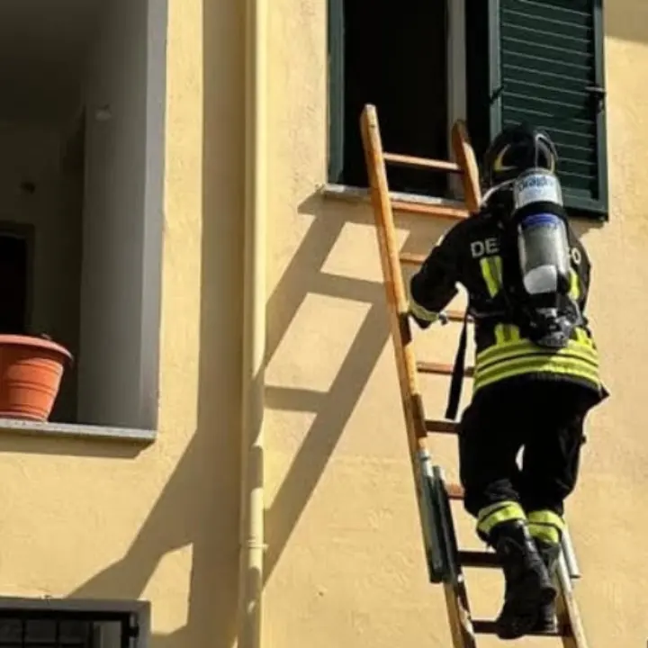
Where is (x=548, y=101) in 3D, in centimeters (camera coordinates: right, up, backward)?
(93, 92, -746)

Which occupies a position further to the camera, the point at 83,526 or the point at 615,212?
the point at 615,212

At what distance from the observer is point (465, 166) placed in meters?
7.07

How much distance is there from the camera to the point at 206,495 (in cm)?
645

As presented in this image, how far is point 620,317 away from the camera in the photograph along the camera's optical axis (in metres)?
7.28

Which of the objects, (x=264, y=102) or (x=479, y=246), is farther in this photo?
(x=264, y=102)

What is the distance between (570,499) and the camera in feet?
22.8

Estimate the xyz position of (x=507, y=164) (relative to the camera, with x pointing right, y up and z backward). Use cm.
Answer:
(60, 53, -596)

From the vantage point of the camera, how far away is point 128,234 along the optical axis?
721 centimetres

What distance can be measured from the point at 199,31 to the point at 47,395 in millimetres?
1563

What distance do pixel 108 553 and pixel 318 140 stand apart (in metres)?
1.85

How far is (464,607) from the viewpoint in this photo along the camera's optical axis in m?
5.66

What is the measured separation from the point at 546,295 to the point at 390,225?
1174 mm

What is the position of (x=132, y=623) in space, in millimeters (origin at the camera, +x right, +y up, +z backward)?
(-668, -1045, -6316)

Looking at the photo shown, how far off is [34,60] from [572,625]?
4415 mm

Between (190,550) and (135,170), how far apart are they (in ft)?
5.32

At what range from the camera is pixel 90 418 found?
7875 millimetres

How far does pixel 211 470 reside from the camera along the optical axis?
256 inches

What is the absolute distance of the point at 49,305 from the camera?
30.3 ft

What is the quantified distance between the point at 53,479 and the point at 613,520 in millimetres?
2196

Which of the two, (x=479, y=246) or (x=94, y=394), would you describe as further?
(x=94, y=394)
